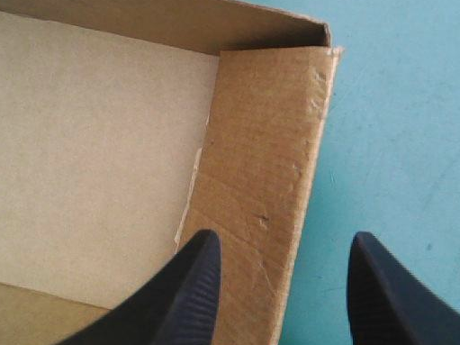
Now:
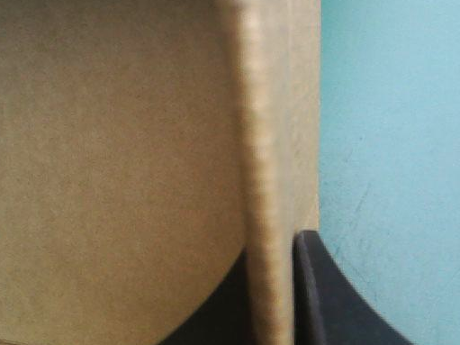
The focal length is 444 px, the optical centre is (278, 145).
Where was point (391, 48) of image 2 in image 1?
out of view
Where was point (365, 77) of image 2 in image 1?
out of view
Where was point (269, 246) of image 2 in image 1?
moved
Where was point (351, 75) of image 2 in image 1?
out of view
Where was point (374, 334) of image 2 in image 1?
on the gripper
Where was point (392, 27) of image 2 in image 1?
out of view
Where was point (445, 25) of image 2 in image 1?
out of view
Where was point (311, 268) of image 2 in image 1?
on the gripper
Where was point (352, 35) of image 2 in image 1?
out of view
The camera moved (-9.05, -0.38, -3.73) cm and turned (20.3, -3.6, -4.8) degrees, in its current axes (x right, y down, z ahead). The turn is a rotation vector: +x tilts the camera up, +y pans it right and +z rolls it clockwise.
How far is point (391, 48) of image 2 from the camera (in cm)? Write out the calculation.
Match in image 1: out of view, so can't triangulate
Depth by eye ≈ 38.7 cm
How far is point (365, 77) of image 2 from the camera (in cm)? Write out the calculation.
Match in image 1: out of view, so can't triangulate
Depth by eye ≈ 37.8 cm
